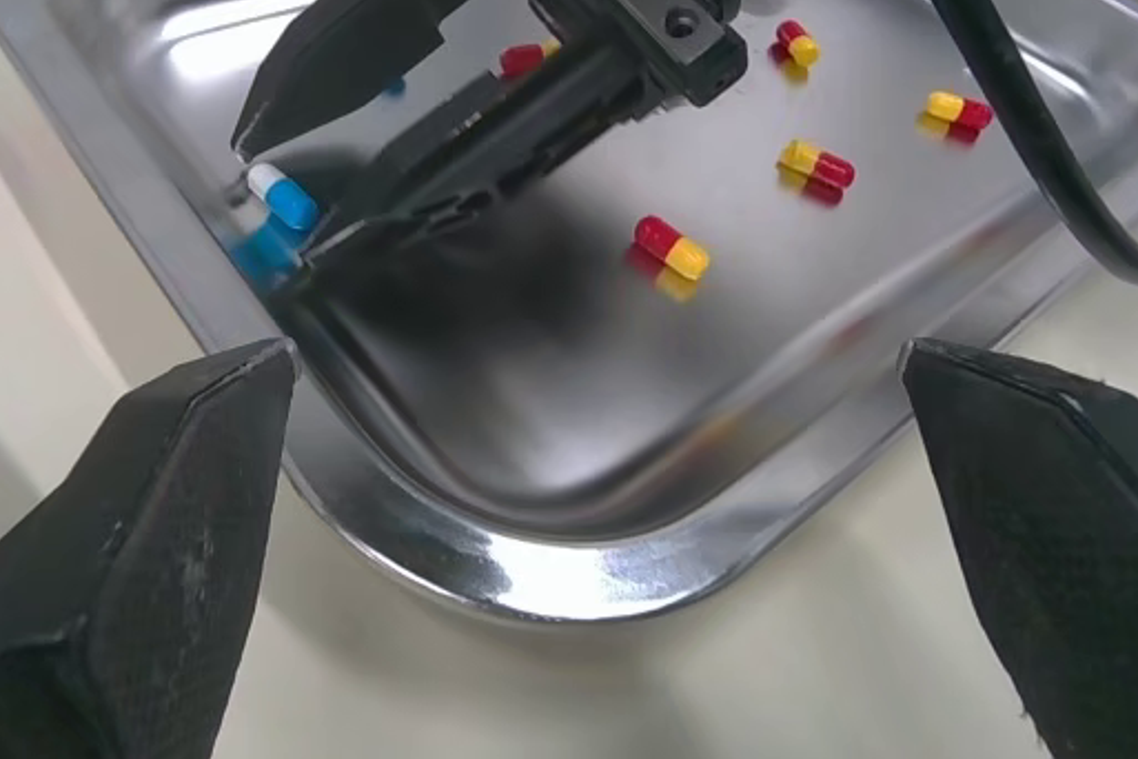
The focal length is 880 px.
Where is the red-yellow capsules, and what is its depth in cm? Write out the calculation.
Location: (671, 249)
Endpoints: (637, 224), (705, 270)
Apparent size = sqrt((705 - 637)**2 + (270 - 224)**2) = 82 px
Physical size ~ 1.8 cm
Distance = focal length * physical size / apparent size = 880 * 1.8 / 82 = 19.3 cm
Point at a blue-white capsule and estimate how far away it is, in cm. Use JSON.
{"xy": [278, 198], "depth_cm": 18.3}
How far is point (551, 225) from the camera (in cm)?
19.8
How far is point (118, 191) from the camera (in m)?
0.152
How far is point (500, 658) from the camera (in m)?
0.132
